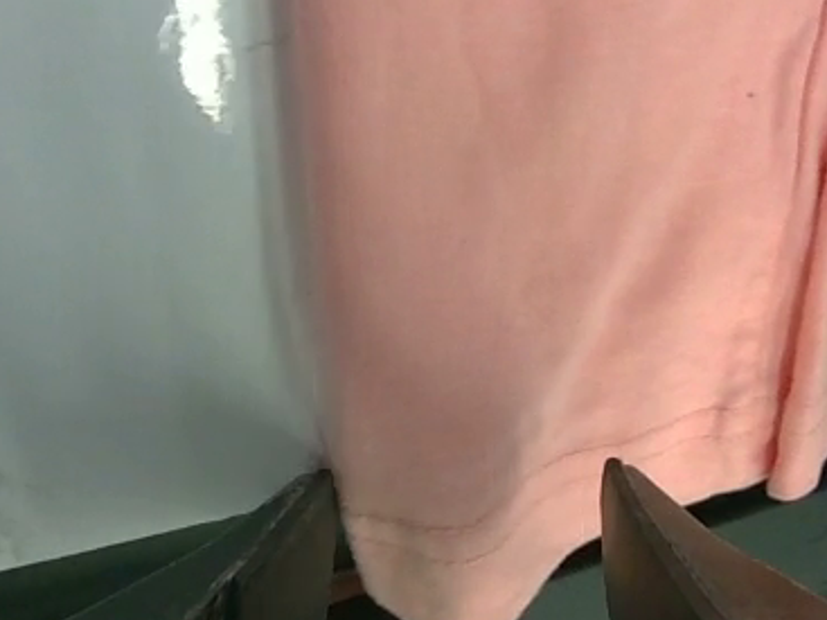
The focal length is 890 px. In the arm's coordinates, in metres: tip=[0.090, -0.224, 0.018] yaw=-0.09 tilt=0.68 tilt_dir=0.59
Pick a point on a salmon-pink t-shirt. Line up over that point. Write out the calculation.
Salmon-pink t-shirt: at (699, 140)
Spot straight below the gripper: (447, 481)
Gap right in the picture ≈ 0.058 m
Gap up in the picture ≈ 0.050 m
Picture right, in the arm's axes = (cos(yaw), sin(yaw)) = (cos(-0.09), sin(-0.09)) = (0.996, -0.090)
Picture up, in the arm's axes = (-sin(yaw), cos(yaw)) = (0.090, 0.996)
Move = gap right × picture right + gap up × picture up = 0.058 × (0.996, -0.090) + 0.050 × (0.090, 0.996) = (0.062, 0.045) m
Goal = tip + move = (0.090, -0.224) + (0.062, 0.045) = (0.152, -0.179) m
Distance to move = √(0.062² + 0.045²) = 0.077 m
Lined up to begin with (within 0.02 m)? 0.077 ≥ 0.02, so no
